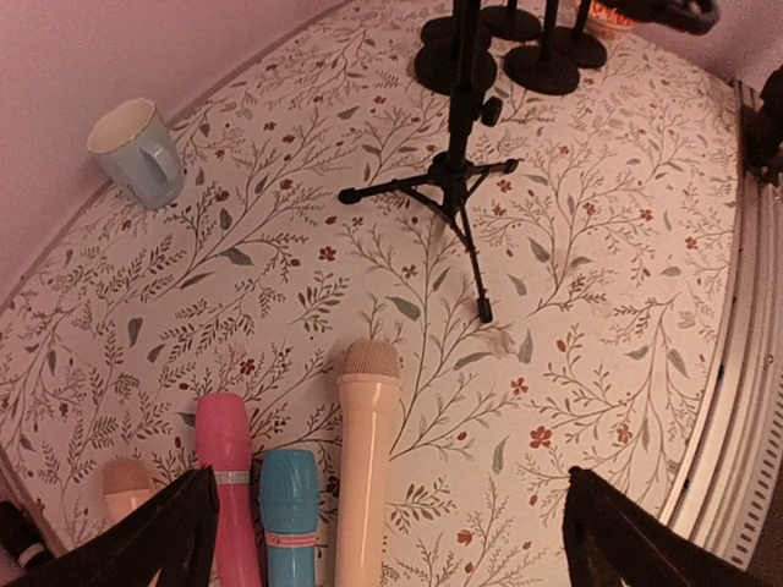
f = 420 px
**where's the pink-headed mic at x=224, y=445 relative to the fingertips? xyz in inches, axes x forward, y left, z up**
(7.0, 4.7, -2.5)

